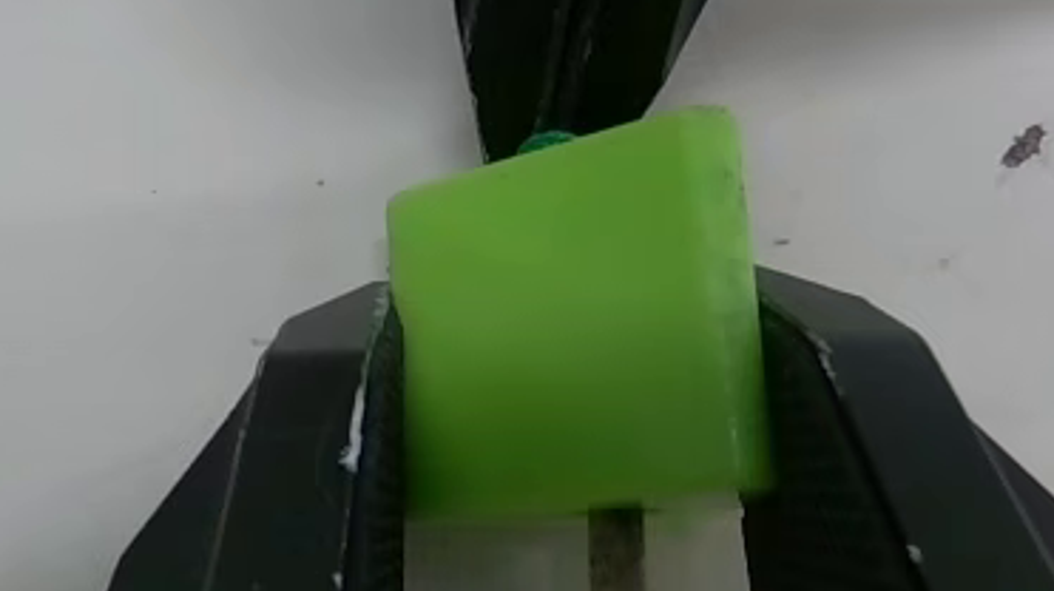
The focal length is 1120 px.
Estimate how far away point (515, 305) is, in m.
0.08
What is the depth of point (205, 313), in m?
0.10
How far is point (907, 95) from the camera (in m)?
0.12
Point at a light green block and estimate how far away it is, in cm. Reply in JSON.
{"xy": [575, 279], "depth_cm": 8.3}
